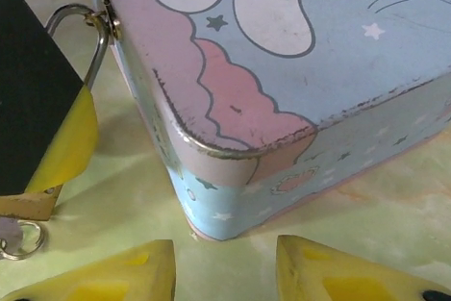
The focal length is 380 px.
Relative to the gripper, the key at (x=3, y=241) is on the left.
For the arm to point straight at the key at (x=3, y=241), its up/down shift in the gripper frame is 1 in down.
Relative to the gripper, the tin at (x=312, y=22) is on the right.
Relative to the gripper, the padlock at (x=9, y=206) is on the left.
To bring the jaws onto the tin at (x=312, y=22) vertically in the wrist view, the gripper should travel 2 in up.
